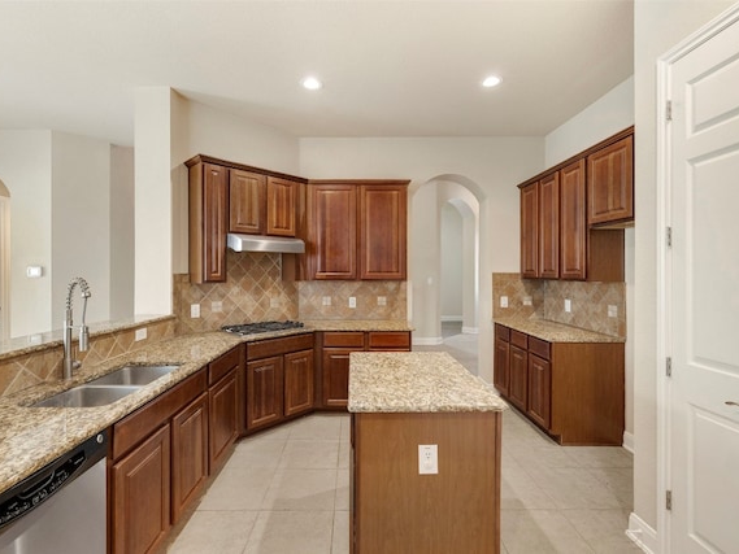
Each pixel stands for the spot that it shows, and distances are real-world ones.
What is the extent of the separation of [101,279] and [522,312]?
16.9 feet

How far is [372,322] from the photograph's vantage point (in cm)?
388

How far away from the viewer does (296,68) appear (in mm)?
2703

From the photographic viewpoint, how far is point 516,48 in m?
2.53

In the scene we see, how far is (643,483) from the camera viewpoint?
6.36 ft

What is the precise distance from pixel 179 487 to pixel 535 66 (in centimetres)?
378

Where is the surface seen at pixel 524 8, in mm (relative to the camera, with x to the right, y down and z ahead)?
(936, -1636, 2148)

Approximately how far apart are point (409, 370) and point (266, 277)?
92.8 inches

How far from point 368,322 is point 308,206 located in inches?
56.7

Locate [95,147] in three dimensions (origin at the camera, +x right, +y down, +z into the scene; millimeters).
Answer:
(-3399, -1608, 4173)

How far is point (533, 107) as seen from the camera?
344 cm

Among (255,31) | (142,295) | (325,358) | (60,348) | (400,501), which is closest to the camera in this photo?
(400,501)

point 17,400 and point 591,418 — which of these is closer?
point 17,400

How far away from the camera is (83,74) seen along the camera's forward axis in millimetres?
2739

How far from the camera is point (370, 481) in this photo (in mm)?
1458

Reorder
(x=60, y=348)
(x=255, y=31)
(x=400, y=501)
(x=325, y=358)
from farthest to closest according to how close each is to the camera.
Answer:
1. (x=325, y=358)
2. (x=255, y=31)
3. (x=60, y=348)
4. (x=400, y=501)

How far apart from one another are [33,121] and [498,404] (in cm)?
519

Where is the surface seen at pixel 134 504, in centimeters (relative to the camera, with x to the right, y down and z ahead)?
(-105, 101, 151)

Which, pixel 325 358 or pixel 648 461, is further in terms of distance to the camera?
pixel 325 358

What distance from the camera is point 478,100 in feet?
10.8

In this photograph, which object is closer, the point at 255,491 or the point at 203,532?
the point at 203,532

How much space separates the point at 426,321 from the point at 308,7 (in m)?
5.72

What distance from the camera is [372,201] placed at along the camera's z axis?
12.5ft
